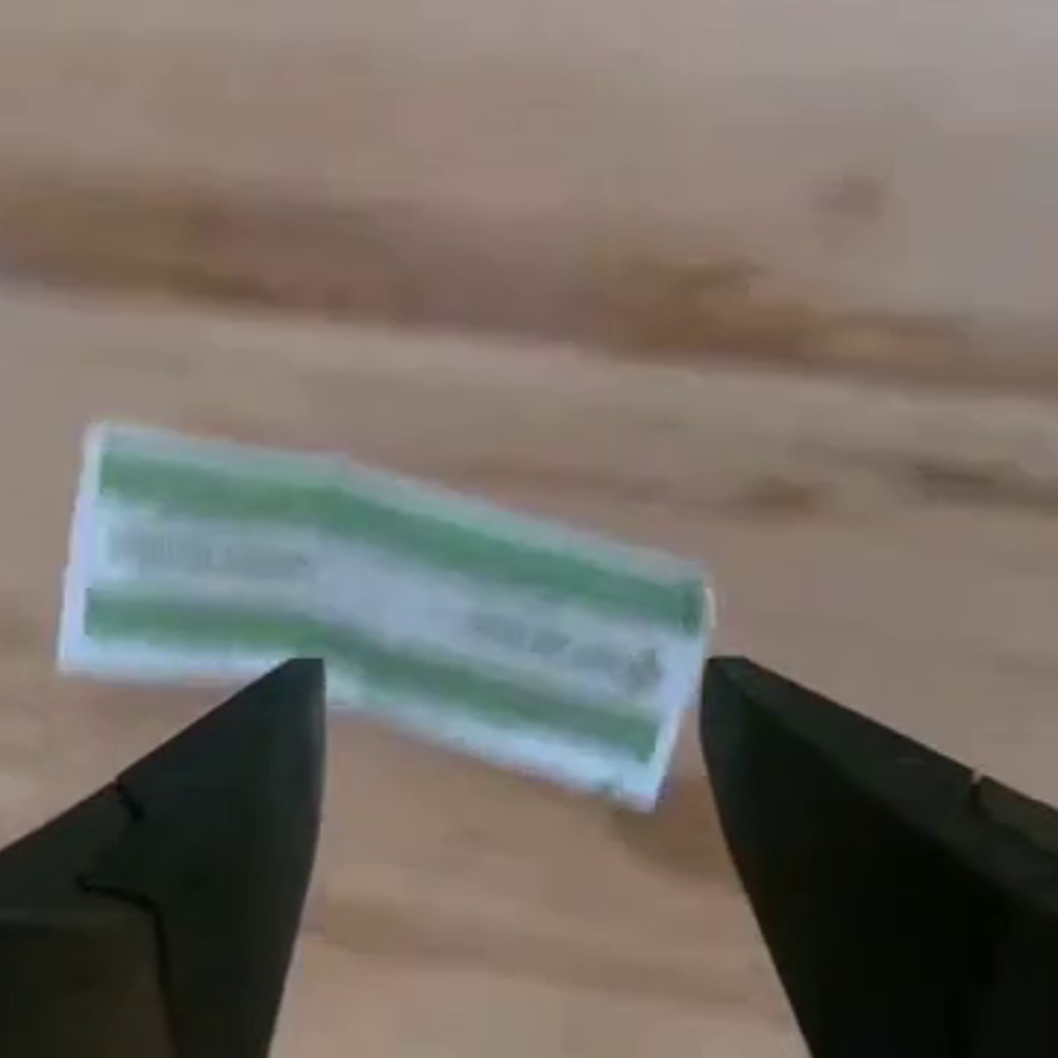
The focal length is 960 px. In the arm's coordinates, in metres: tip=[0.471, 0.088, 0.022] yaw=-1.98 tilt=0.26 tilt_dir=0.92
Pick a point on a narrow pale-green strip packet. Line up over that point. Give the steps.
Narrow pale-green strip packet: at (374, 601)
Spot straight below the gripper: (563, 605)
Error right in the picture ≈ -0.028 m
Error up in the picture ≈ -0.001 m
Picture right, in the arm's axes = (cos(yaw), sin(yaw)) = (cos(-1.98), sin(-1.98)) = (-0.398, -0.917)
Picture up, in the arm's axes = (-sin(yaw), cos(yaw)) = (0.917, -0.398)
Move = error right × picture right + error up × picture up = -0.028 × (-0.398, -0.917) + (-0.001) × (0.917, -0.398) = (0.010, 0.026) m
New position = tip + move = (0.471, 0.088) + (0.010, 0.026) = (0.481, 0.114) m
Distance to move = √(0.010² + 0.026²) = 0.028 m
Lined up already (within 0.02 m)? 0.028 ≥ 0.02, so no
